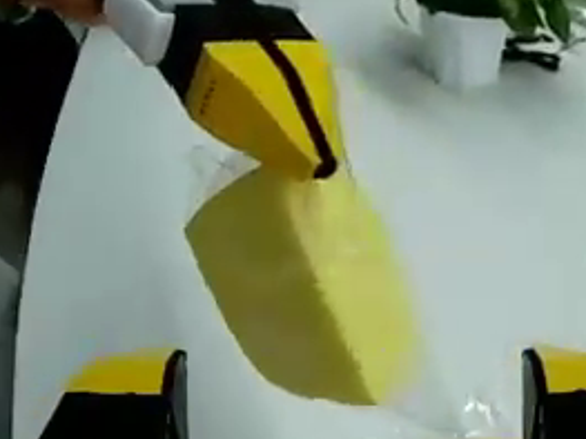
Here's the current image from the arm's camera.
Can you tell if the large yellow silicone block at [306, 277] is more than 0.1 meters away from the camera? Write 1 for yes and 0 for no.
1

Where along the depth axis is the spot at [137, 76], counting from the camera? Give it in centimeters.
It's about 81.9 centimeters away.

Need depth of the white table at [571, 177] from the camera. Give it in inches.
20.8 inches, roughly.

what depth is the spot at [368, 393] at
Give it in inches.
Depth: 5.8 inches.

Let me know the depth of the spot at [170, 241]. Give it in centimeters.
I'd estimate 48.8 centimeters.

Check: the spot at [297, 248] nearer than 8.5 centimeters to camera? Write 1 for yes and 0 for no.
0

